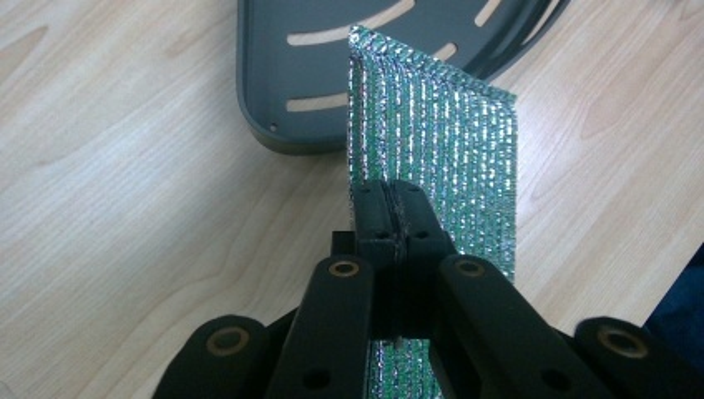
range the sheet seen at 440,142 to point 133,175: 16.8cm.
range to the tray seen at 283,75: 21.5cm.
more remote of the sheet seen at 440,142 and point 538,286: Point 538,286.
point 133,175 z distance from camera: 20.1cm.
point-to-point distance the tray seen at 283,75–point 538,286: 21.5cm.
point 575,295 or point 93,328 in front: Point 93,328.
